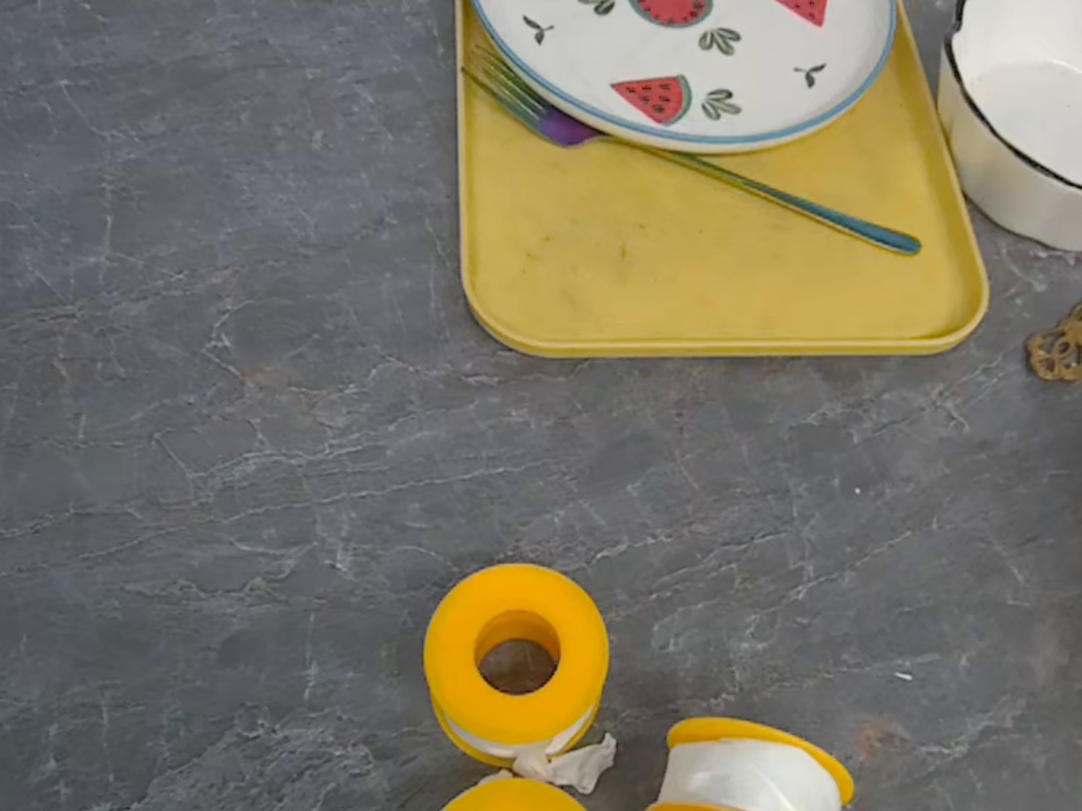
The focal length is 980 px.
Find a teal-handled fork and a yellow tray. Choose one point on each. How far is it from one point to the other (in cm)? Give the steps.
Teal-handled fork: pixel (489, 73), depth ≈ 44.6 cm
Yellow tray: pixel (617, 256), depth ≈ 41.4 cm
Gap in the image plane ≈ 10.5 cm
Depth gap = 44.6 − 41.4 = 3.2 cm
Straight-line distance = √(gap in the image plane² + depth gap²) = √(10.5² + 3.2²) = 11.0 cm
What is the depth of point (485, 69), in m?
0.446
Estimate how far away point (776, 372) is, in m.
0.402
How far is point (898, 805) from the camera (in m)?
0.329
